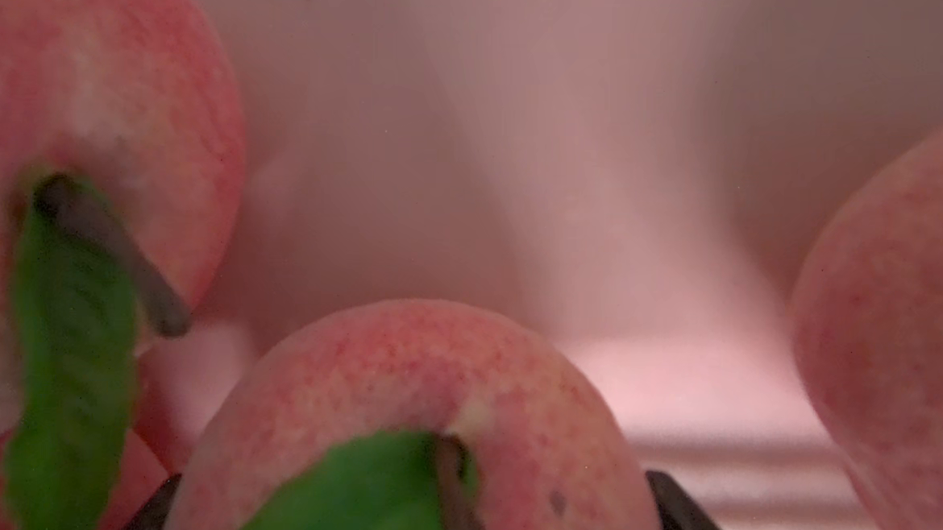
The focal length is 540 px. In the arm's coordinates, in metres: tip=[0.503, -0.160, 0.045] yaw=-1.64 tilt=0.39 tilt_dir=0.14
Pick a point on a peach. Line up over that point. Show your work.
Peach: pixel (528, 451)
Where the gripper would land: (426, 413)
Error right in the picture ~ 0.017 m
Error up in the picture ~ 0.021 m (as if seen from straight overhead; perspective puts the point's pixel below the landing spot)
Picture right, in the arm's axes = (cos(yaw), sin(yaw)) = (cos(-1.64), sin(-1.64)) = (-0.069, -0.998)
Picture up, in the arm's axes = (-sin(yaw), cos(yaw)) = (0.998, -0.069)
Move = error right * picture right + error up * picture up = 0.017 * (-0.069, -0.998) + 0.021 * (0.998, -0.069) = (0.020, -0.018) m
New position = tip + move = (0.503, -0.160) + (0.020, -0.018) = (0.523, -0.178) m
Length of the move = sqrt(0.020**2 + (-0.018)**2) = 0.027 m
Lined up to begin with (within 0.02 m)? 0.027 >= 0.02, so no
